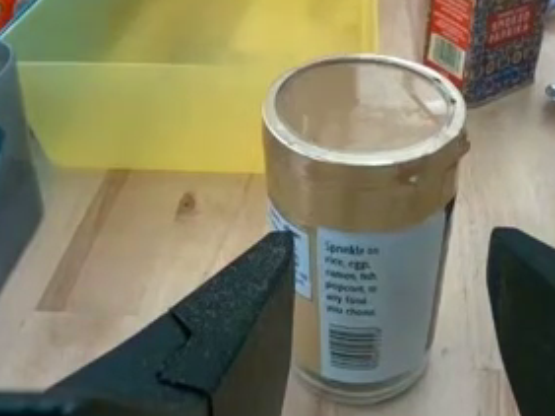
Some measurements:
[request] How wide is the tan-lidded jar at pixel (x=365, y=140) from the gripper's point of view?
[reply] 1.9 in
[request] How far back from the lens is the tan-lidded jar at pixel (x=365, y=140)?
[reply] 6.8 in
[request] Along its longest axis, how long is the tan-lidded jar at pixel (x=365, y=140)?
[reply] 4.8 in
